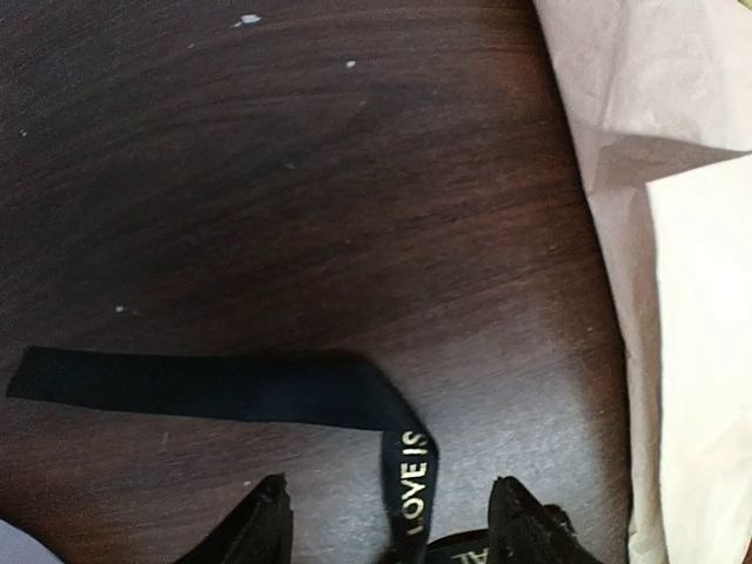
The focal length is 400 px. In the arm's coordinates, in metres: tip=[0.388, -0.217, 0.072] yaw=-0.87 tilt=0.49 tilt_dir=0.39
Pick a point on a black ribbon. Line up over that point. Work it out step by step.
Black ribbon: at (335, 393)
Spot straight below the gripper: (365, 430)
Error right in the image ≈ -0.012 m
Error up in the image ≈ 0.015 m
Image right, in the arm's axes = (cos(yaw), sin(yaw)) = (cos(-0.87), sin(-0.87)) = (0.645, -0.764)
Image up, in the arm's axes = (-sin(yaw), cos(yaw)) = (0.764, 0.645)
Move = error right × image right + error up × image up = -0.012 × (0.645, -0.764) + 0.015 × (0.764, 0.645) = (0.004, 0.019) m
New position = tip + move = (0.388, -0.217) + (0.004, 0.019) = (0.392, -0.198) m
Distance to move = √(0.004² + 0.019²) = 0.019 m
Lined up already (within 0.02 m)? 0.019 < 0.02, so yes
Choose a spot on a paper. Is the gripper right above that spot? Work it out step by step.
Paper: at (653, 73)
Spot straight below the gripper: (365, 430)
Error right in the image ≈ 0.106 m
Error up in the image ≈ 0.142 m
Image right, in the arm's axes = (cos(yaw), sin(yaw)) = (cos(-0.87), sin(-0.87)) = (0.645, -0.764)
Image up, in the arm's axes = (-sin(yaw), cos(yaw)) = (0.764, 0.645)
Move = error right × image right + error up × image up = 0.106 × (0.645, -0.764) + 0.142 × (0.764, 0.645) = (0.177, 0.011) m
New position = tip + move = (0.388, -0.217) + (0.177, 0.011) = (0.565, -0.206) m
Distance to move = √(0.177² + 0.011²) = 0.177 m
Lined up (within 0.02 m)? 0.177 ≥ 0.02, so no
